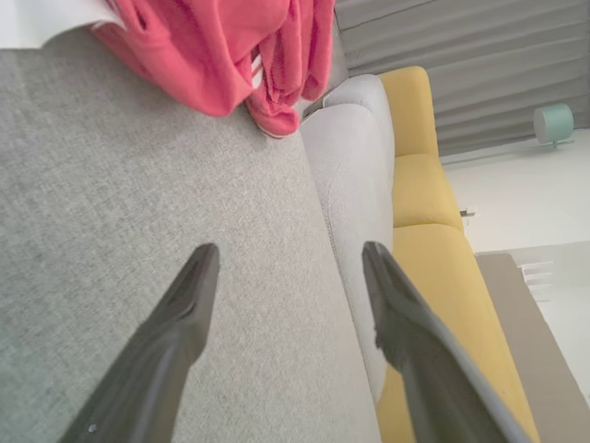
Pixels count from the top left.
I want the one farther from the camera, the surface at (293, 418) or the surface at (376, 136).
the surface at (376, 136)
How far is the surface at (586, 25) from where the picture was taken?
roughly 293 cm
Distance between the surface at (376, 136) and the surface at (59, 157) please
roughly 137 cm
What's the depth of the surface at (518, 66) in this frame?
roughly 315 cm
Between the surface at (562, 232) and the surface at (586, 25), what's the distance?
roughly 218 cm
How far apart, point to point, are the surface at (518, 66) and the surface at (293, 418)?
roughly 380 cm
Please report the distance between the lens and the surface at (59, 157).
roughly 12 cm
